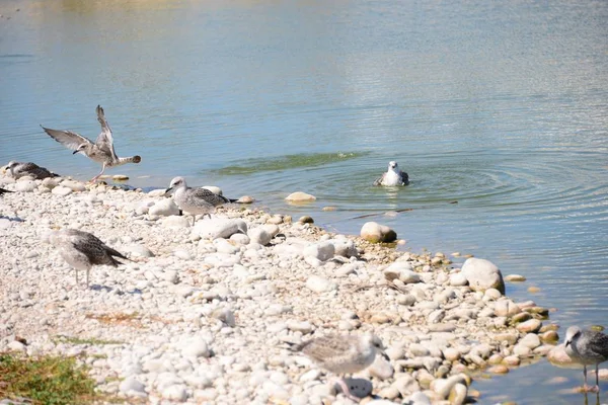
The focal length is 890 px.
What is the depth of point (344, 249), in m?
12.820
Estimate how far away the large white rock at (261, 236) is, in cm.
1341.4
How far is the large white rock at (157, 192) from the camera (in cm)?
1743.8
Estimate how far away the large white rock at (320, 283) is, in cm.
1115.6
